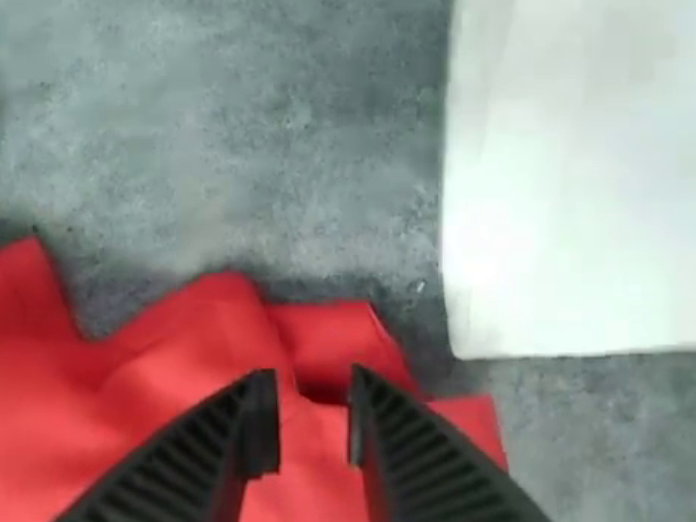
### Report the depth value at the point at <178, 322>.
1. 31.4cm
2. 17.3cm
2

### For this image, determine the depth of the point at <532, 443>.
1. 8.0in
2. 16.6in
1

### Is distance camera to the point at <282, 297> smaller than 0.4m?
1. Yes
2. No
1

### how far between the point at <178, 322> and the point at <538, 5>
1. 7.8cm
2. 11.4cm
2

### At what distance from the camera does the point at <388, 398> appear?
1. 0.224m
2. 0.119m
2

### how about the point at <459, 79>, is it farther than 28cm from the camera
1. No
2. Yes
1

